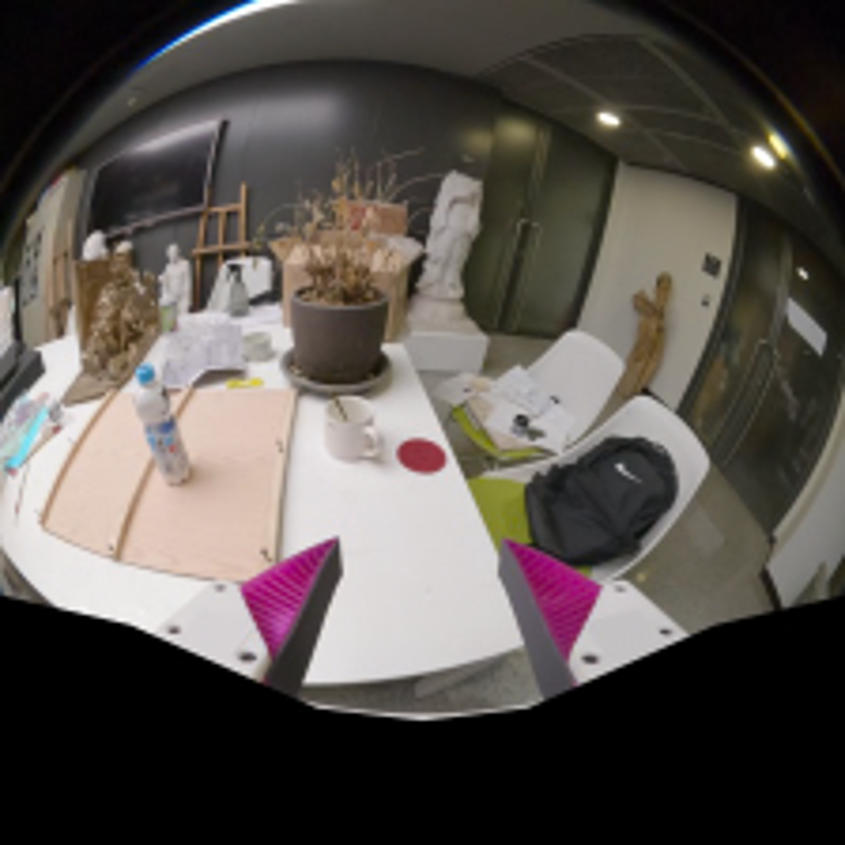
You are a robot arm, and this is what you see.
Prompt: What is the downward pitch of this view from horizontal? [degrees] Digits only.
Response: 36

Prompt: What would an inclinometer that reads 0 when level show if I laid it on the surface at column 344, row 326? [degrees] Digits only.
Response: 87

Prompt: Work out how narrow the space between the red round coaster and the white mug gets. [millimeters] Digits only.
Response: 39

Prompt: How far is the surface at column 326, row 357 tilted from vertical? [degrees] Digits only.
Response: 7

